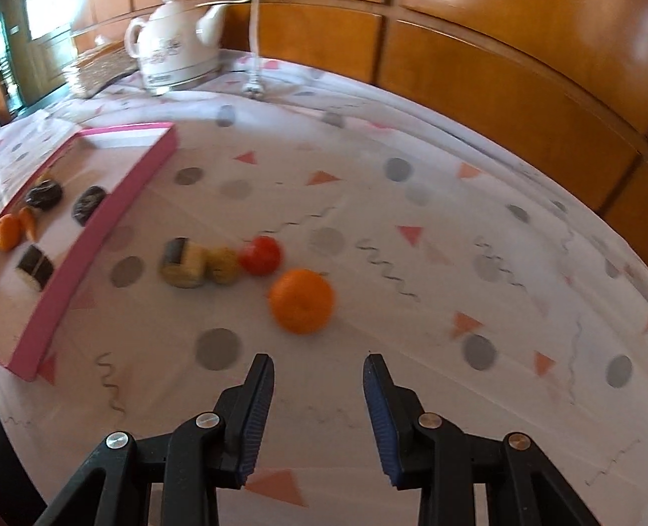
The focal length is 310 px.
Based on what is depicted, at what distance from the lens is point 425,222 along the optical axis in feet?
0.915

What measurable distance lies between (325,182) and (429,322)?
16.5 cm

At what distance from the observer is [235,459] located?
6.3cm

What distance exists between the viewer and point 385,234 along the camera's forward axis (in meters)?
0.264

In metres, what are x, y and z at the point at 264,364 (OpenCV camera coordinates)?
(-0.021, 0.036, 0.104)

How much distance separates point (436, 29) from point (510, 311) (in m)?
0.355

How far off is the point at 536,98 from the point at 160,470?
0.466 m

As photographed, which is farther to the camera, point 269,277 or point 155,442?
point 269,277

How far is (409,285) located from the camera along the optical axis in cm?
23.4

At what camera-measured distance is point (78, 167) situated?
0.952 ft

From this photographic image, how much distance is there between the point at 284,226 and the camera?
0.256 m

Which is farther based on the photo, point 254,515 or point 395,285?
point 395,285

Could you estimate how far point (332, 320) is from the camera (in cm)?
20.9

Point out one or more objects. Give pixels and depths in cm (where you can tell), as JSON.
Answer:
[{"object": "small red tomato-like fruit", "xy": [261, 255], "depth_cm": 21.2}, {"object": "dark-and-tan block", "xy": [181, 263], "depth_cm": 18.8}, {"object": "dark block", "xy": [35, 267]}, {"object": "pink tray", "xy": [125, 204], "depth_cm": 24.2}, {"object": "orange", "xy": [301, 301], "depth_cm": 18.2}, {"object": "cloth-covered tabletop", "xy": [425, 212], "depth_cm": 28.6}]

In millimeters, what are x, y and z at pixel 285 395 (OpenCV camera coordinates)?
(-23, 80, 173)

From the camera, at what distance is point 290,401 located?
0.172m

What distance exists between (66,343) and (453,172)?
38.7 cm

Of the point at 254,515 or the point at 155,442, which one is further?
the point at 254,515
